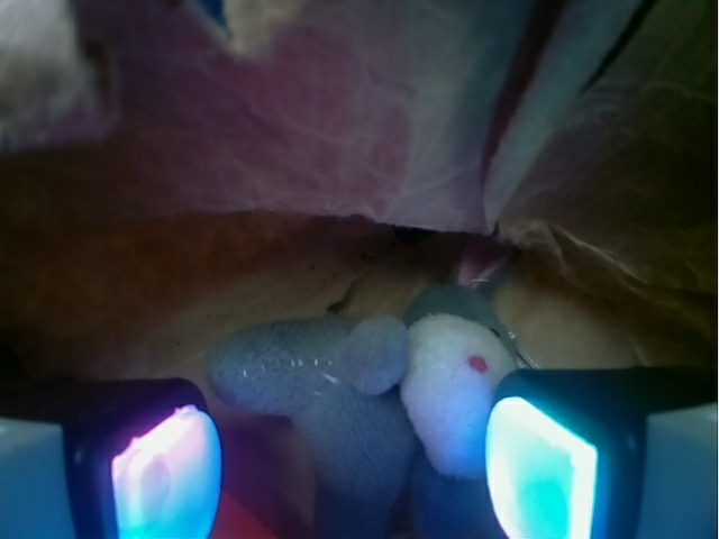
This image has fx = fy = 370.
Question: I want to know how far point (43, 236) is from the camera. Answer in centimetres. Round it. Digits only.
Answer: 8

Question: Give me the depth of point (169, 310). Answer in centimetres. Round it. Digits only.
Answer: 11

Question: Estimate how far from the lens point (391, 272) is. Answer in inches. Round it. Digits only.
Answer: 5

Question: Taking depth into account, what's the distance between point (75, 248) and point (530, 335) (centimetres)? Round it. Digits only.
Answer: 13

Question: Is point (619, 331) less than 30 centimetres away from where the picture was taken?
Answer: yes

